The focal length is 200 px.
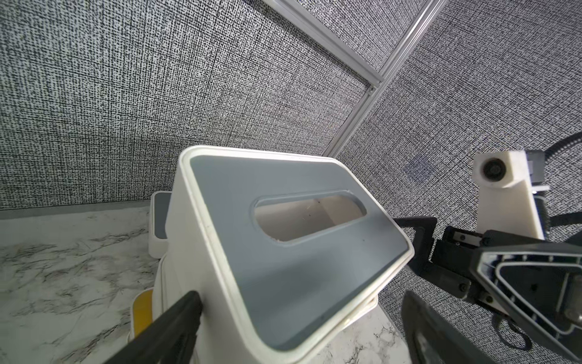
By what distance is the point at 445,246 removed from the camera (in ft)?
0.708

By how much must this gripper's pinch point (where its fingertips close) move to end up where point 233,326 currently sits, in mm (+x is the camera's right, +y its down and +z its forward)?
(-24, -1, -19)

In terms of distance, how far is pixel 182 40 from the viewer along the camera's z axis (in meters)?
0.340

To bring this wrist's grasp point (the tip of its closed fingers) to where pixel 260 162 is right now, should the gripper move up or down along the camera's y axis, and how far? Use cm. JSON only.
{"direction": "up", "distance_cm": 6.7}

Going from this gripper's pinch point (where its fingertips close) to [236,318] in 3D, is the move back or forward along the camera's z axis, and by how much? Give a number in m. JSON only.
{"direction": "back", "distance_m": 0.019}

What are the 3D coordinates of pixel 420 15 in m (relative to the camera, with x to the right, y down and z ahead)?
(0.346, -0.448, 0.569)

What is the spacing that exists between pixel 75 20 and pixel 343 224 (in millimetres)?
420

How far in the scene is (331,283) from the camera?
112 mm

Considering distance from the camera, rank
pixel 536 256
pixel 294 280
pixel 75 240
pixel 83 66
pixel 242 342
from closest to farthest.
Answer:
1. pixel 242 342
2. pixel 294 280
3. pixel 536 256
4. pixel 83 66
5. pixel 75 240

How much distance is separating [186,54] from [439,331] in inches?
18.05

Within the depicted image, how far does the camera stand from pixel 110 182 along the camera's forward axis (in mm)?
432

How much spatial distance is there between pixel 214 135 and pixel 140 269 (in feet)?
0.991

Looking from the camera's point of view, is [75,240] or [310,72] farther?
[310,72]

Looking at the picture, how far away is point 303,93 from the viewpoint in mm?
553

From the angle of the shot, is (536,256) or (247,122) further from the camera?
(247,122)

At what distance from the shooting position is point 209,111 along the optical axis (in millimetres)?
451

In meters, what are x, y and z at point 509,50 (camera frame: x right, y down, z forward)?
(0.494, -0.297, 0.474)

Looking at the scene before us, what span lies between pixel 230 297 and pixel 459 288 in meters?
0.218

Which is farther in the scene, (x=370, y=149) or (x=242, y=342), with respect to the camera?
(x=370, y=149)

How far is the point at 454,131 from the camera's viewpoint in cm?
55.0

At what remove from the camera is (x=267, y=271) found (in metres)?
0.098

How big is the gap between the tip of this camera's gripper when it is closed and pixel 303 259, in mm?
21

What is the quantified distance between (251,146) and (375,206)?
1.490 feet

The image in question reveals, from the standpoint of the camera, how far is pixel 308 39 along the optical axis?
17.86 inches

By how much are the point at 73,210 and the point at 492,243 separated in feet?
2.099

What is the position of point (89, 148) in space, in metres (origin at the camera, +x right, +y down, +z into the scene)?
(-0.383, -0.065, 0.374)

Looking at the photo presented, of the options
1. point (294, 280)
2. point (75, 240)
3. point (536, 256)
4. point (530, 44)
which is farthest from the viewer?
point (530, 44)
